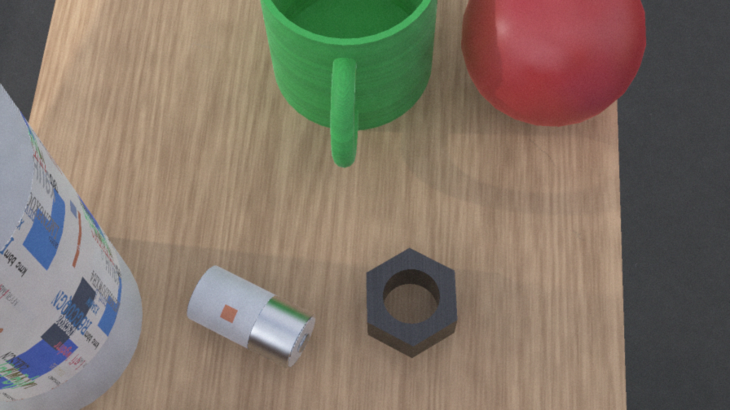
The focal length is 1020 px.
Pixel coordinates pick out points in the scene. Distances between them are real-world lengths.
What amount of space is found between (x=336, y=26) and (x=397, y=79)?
0.067 meters

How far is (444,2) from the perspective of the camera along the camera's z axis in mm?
520

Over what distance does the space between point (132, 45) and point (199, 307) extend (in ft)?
0.505

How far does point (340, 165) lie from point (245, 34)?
0.360 feet

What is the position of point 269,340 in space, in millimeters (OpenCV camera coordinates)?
(-40, 57, 428)

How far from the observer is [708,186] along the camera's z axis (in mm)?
1328

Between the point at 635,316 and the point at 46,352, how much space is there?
1001 mm

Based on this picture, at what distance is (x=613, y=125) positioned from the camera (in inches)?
19.32

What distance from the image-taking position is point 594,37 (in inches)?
16.85

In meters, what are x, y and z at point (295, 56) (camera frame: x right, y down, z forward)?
(-0.030, -0.065, 0.443)

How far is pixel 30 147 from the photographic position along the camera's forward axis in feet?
1.035

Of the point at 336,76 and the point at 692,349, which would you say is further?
the point at 692,349

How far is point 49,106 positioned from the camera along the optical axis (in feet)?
1.640

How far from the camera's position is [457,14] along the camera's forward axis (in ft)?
1.696

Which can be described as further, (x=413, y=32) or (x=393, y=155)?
(x=393, y=155)

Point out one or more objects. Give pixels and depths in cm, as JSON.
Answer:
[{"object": "battery", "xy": [251, 316], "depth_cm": 43.0}, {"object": "mug", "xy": [367, 61], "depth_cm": 43.4}, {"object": "nut", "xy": [415, 274], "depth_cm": 44.8}]

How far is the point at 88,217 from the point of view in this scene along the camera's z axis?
0.384 m

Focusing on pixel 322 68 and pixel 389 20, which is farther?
pixel 389 20
